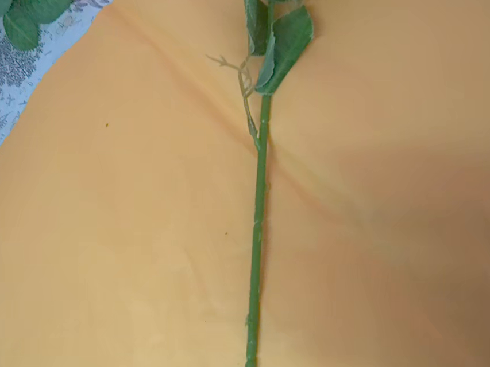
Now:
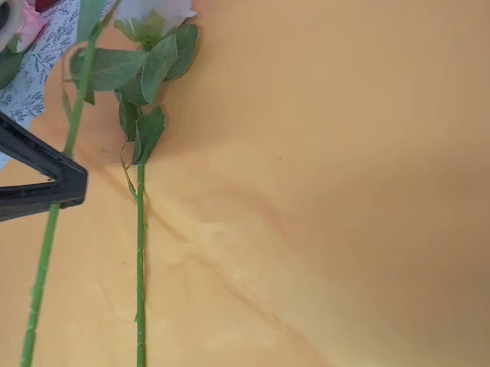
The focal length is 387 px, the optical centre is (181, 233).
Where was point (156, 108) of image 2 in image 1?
[301, 8]
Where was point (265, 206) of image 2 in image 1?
out of view
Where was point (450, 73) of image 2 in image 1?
out of view
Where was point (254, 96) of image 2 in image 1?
[478, 8]
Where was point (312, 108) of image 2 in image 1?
out of view
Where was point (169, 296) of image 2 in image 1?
[301, 299]
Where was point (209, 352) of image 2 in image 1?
out of view
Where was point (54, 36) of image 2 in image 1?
out of view
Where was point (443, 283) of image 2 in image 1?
out of view
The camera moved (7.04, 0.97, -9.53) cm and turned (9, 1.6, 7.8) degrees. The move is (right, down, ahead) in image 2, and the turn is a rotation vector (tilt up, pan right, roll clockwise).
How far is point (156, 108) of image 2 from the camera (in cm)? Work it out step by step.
Match in image 1: (301, 8)
Lens distortion: small, but non-square pixels can throw off triangulation
Depth by eye ≈ 34.0 cm
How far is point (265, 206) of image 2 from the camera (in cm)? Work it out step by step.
Match in image 1: out of view, so can't triangulate
Depth by eye ≈ 27.0 cm
